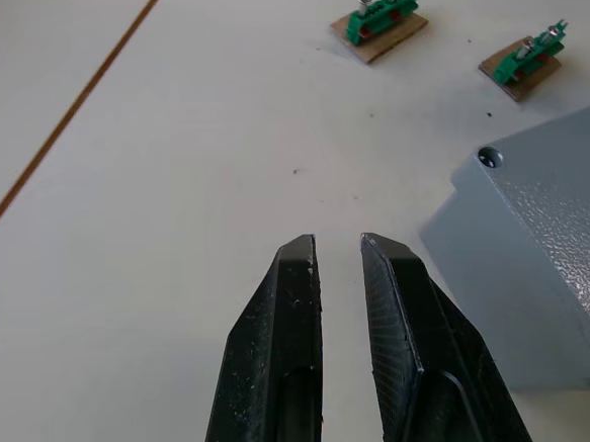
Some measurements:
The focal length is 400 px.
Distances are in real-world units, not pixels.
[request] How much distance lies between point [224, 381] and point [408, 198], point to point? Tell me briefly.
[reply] About 0.122 m.
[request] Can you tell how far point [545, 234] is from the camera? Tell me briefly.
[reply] 0.105 m, roughly.
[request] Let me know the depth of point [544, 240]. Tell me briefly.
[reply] Approximately 0.104 m.
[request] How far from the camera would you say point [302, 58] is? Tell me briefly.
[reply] The camera is 0.187 m from point [302, 58].
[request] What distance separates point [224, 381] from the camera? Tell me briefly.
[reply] 0.061 m.
